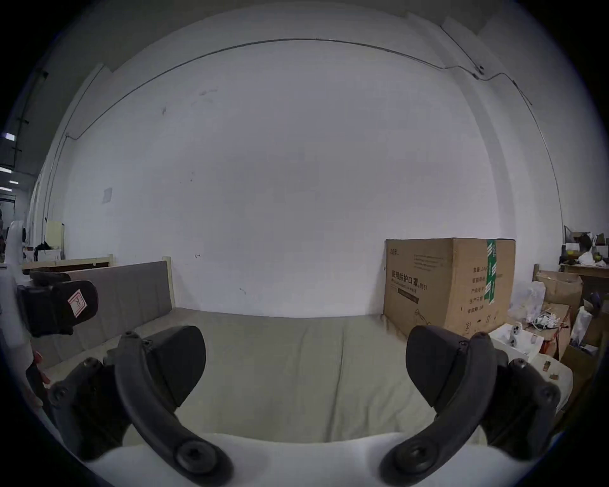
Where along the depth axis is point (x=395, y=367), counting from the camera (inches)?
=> I'd say 20.5 inches.
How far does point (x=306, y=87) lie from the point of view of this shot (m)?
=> 1.082 meters.
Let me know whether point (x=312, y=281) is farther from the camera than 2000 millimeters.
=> No.
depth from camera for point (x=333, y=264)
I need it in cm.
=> The depth is 110.2 centimeters.
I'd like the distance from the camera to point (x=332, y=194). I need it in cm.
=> It's roughly 109.5 centimeters from the lens.
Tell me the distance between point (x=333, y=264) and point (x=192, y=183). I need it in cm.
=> Around 114.7 centimeters, point to point.
